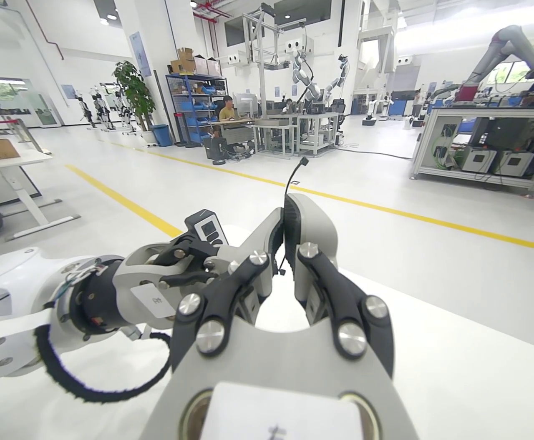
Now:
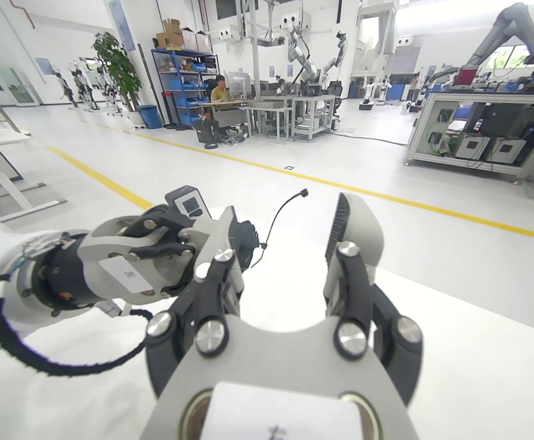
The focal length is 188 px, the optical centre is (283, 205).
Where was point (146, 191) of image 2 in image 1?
[156, 207]
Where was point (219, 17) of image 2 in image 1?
[228, 45]
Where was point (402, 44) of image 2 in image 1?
[402, 63]
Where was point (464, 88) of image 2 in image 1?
[466, 103]
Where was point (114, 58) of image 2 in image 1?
[131, 83]
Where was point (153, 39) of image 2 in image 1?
[168, 66]
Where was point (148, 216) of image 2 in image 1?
[178, 246]
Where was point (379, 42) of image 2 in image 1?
[379, 62]
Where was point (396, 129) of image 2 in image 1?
[400, 144]
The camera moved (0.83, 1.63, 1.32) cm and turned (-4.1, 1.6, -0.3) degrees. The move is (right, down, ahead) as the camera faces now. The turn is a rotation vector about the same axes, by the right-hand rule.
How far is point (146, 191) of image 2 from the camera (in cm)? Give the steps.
Match in image 1: (156, 207)
Lens distortion: small
With the camera's turn undone = (156, 207) rotated by (4.1, -1.6, 0.3) degrees = (148, 193)
Parallax in x = 148 − 146 = 2 px, too small to triangulate
Depth ≈ 207.6 cm
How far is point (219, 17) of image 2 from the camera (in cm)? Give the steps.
Match in image 1: (228, 45)
Lens distortion: small
With the camera's turn undone = (228, 45) rotated by (4.1, -1.6, 0.3) degrees = (219, 18)
Parallax in y = 18 − 17 = 1 px, too small to triangulate
Depth ≈ 534.2 cm
